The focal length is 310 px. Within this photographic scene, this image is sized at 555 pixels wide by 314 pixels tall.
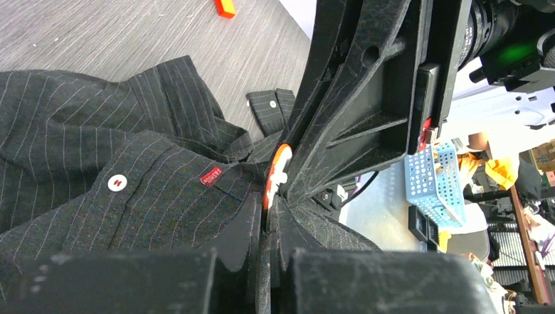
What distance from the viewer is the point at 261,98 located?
503 millimetres

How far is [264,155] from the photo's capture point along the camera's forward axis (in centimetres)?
44.4

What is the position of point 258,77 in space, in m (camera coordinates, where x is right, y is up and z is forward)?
(-0.032, 0.135, 0.522)

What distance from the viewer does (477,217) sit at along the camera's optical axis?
4.655 feet

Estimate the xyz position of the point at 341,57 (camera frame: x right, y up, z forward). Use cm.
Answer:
(3.3, 5.1, 16.0)

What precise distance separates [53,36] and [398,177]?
2.577 feet

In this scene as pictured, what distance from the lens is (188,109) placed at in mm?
337

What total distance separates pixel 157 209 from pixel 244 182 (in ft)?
0.175

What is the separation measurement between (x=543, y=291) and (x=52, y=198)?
278.7cm

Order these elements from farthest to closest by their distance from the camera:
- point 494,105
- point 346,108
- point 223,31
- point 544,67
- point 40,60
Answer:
point 223,31 > point 494,105 > point 40,60 > point 544,67 > point 346,108

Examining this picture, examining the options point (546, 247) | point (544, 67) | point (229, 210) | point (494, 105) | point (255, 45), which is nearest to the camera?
point (229, 210)

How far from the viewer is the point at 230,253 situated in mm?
76

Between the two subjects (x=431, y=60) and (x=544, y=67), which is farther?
(x=544, y=67)

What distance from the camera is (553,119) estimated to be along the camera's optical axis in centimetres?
40.1

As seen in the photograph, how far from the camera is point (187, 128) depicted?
0.332 metres

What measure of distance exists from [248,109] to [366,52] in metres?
0.350

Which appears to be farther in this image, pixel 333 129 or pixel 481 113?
pixel 481 113

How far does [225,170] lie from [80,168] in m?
0.130

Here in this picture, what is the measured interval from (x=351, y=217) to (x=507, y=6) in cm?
45.9

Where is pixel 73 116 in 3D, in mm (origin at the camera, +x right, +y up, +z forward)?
(-173, 35, 255)

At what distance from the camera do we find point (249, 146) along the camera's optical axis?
1.412ft

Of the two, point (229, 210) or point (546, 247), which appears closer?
point (229, 210)

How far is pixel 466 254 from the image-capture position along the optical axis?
135.8 cm
